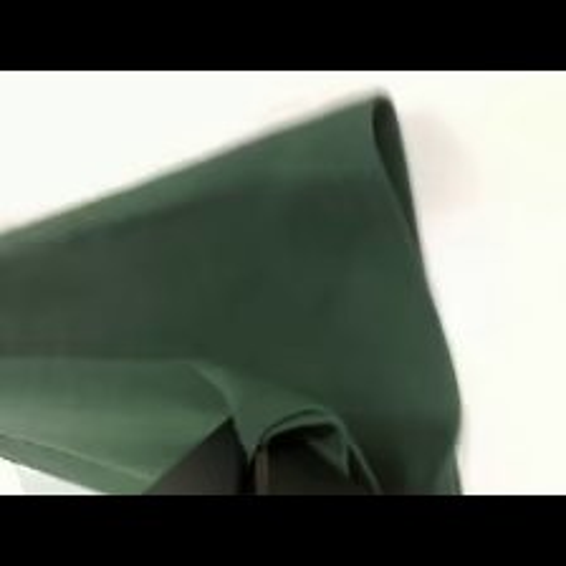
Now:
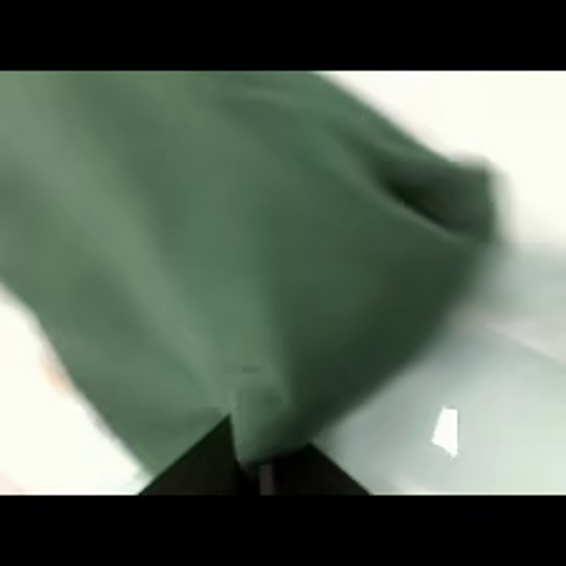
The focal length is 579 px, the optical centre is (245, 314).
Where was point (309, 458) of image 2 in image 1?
on the gripper
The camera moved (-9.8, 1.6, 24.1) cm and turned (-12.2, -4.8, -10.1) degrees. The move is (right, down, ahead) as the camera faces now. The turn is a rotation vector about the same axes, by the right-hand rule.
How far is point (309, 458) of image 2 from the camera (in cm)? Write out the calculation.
Same point in image 1: it moves with the camera, so can't triangulate
Estimated depth ≈ 15.0 cm
